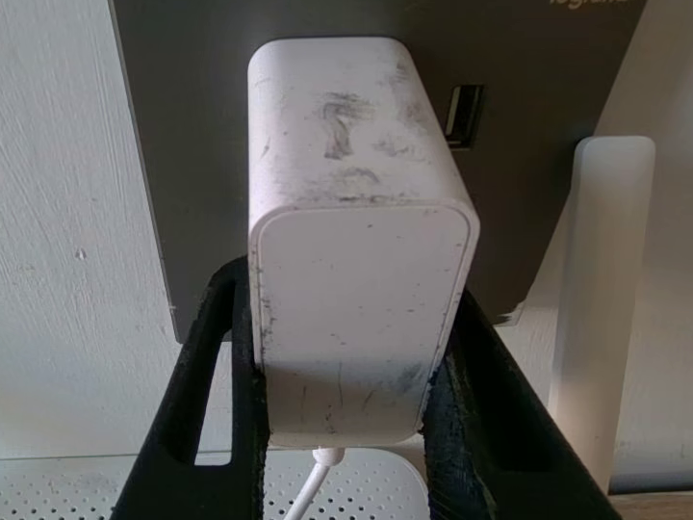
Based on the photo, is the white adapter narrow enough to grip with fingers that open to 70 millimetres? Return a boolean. true
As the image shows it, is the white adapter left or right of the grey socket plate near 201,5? right
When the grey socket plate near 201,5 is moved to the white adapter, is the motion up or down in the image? down
